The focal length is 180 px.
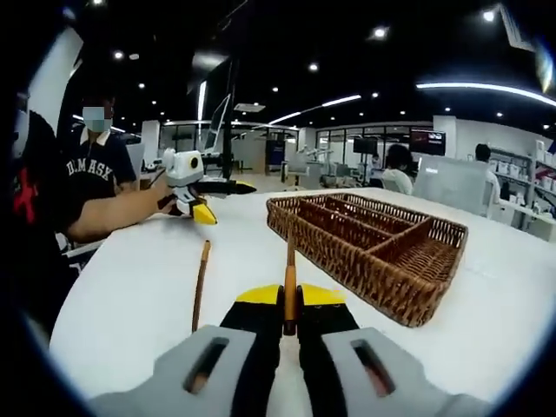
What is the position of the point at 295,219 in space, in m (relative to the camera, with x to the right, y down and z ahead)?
(0.014, 0.026, 0.278)

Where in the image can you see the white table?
(122, 295)

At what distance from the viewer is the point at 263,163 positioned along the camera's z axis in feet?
17.271

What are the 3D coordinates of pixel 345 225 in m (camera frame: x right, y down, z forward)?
(0.099, 0.039, 0.298)

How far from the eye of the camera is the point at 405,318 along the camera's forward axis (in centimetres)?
11.9

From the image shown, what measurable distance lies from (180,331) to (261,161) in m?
5.346

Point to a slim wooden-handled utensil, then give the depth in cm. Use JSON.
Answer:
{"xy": [289, 282], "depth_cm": 12.0}

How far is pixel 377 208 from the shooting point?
410 millimetres

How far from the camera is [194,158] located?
12.00 inches

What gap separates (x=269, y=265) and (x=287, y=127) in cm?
544.7

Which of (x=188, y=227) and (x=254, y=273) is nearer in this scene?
(x=254, y=273)

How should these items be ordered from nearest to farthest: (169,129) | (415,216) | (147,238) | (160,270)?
(160,270) → (147,238) → (415,216) → (169,129)

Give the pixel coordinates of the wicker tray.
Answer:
(373, 253)

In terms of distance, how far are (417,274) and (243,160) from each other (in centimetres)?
534.6

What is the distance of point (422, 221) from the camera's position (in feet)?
0.868

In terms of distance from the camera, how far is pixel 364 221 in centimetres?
35.8

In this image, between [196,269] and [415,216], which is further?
[415,216]

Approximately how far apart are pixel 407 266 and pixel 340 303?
19.2 cm

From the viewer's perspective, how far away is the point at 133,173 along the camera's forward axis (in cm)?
68.8

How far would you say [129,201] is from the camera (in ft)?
0.950
